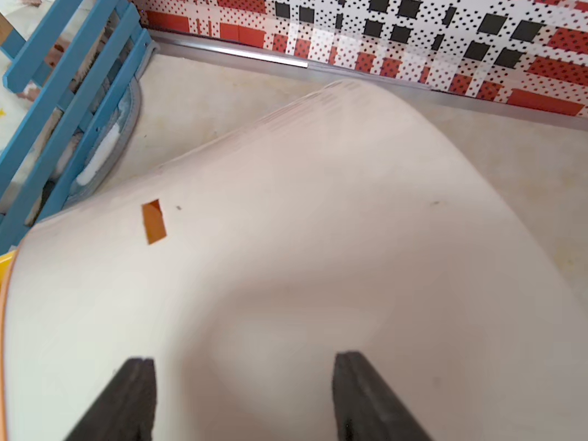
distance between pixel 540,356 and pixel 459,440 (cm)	3
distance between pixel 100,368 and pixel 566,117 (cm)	50
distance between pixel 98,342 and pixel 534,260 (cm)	13
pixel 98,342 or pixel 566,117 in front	pixel 98,342
